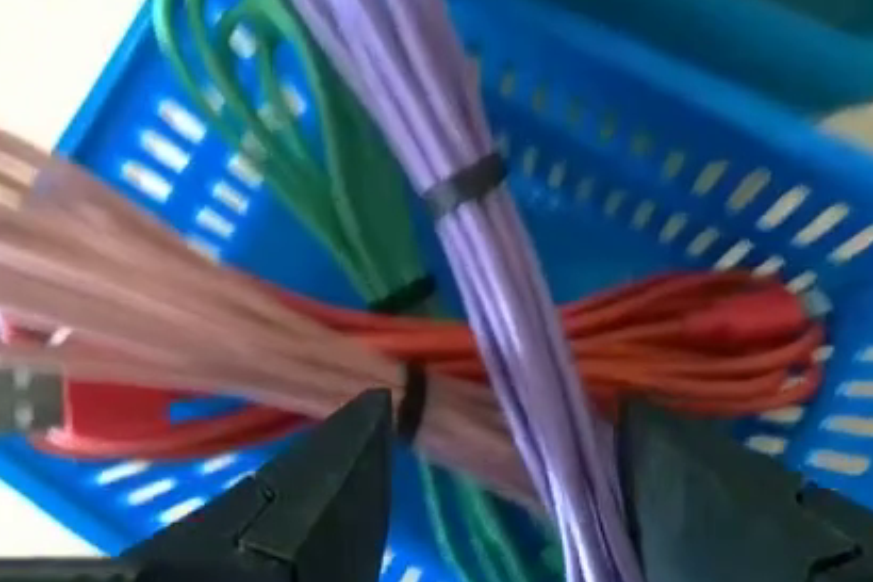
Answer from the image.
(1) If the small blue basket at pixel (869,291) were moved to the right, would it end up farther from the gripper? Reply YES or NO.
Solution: YES
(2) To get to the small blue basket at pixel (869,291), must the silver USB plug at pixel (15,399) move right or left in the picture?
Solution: right
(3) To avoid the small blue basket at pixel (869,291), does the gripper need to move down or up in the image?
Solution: down
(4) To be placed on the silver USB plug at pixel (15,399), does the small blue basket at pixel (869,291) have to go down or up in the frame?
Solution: down
